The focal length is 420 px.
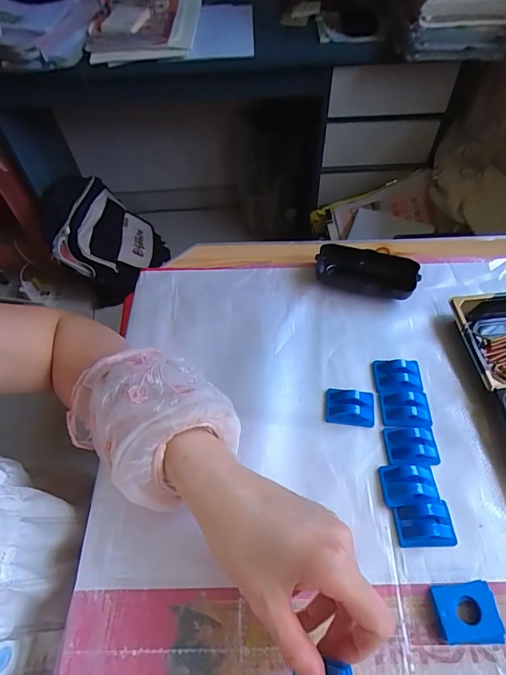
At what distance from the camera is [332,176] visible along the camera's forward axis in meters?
1.204

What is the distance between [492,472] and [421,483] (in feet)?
0.227

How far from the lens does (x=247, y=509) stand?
253 millimetres

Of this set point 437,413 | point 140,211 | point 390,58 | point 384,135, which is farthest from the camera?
point 140,211

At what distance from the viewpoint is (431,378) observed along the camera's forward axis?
415mm

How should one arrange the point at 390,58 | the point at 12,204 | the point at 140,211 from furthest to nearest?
the point at 140,211, the point at 12,204, the point at 390,58

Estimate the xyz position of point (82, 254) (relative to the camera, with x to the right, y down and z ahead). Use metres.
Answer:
(-0.553, -0.270, 1.363)

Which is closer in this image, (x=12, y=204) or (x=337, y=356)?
(x=337, y=356)

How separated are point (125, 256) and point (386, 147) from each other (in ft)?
2.937

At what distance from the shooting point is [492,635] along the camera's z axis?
11.27 inches

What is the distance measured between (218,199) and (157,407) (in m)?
1.541

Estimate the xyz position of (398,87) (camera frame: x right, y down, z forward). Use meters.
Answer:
(0.357, -0.609, 1.029)

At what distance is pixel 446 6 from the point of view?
2.847ft

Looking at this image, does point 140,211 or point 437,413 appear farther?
point 140,211

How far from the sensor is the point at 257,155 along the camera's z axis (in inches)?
54.81

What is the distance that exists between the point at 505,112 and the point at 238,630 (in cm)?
119.4

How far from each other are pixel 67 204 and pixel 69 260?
0.170 m

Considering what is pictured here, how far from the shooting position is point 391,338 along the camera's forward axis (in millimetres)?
439

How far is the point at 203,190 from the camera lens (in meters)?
1.667

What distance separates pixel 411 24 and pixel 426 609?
1.084 m

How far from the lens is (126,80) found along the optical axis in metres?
1.034

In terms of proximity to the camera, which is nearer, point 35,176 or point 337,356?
point 337,356

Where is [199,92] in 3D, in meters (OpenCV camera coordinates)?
(-0.136, -0.625, 1.074)
